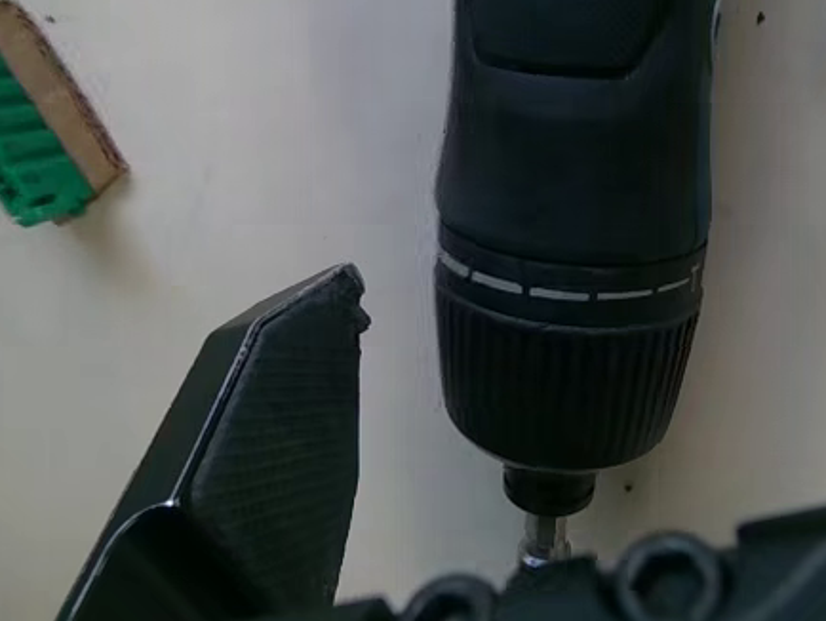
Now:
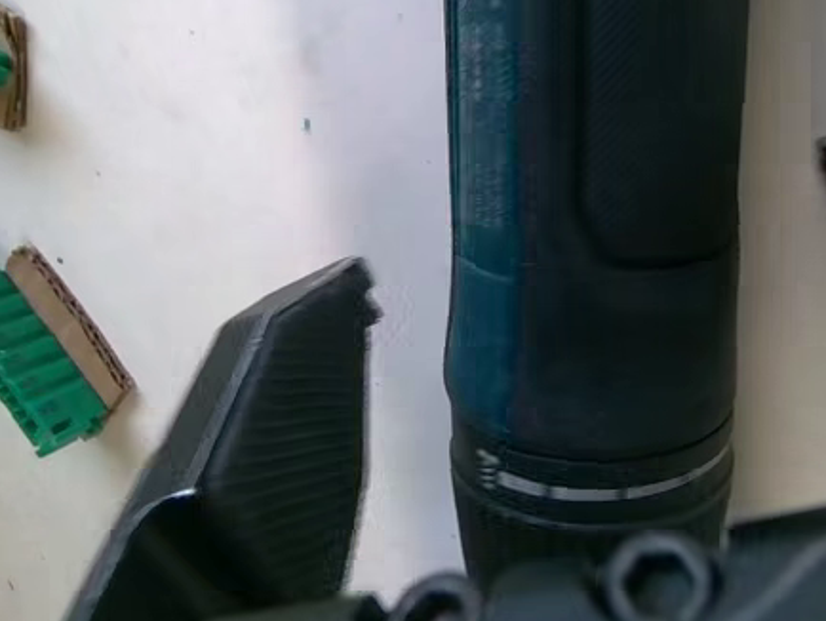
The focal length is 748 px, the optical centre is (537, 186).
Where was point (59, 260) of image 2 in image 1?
[49, 18]
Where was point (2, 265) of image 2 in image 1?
out of view
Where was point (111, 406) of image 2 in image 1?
[98, 189]
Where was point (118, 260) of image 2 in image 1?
[127, 24]
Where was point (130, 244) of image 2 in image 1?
[144, 7]
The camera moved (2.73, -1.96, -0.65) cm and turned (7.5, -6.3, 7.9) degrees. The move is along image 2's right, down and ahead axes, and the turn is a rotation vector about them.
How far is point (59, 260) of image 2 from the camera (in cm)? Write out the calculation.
Match in image 1: (49, 18)
Lens distortion: too large to triangulate
Depth ≈ 18.5 cm
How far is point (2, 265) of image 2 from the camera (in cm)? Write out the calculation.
Match in image 1: out of view, so can't triangulate
Depth ≈ 19.6 cm
